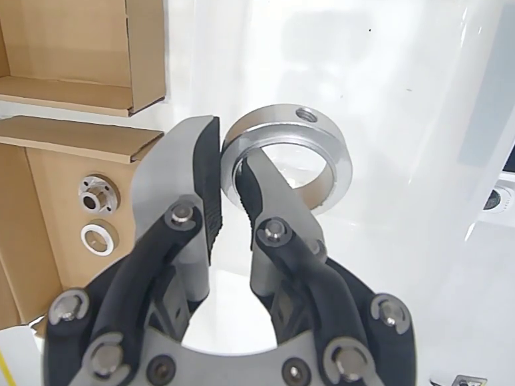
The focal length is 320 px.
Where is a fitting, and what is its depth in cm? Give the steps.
Location: (100, 190)
Edges: (79, 193), (118, 195)
Size in the image = sqrt((118 - 79)**2 + (195 - 193)**2) = 39 px
Actual size ~ 4.6 cm
Distance = focal length * actual size / size in the image = 320 * 4.6 / 39 = 37.7 cm
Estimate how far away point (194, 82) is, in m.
0.31
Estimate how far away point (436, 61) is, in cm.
24.9
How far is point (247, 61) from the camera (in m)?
0.29
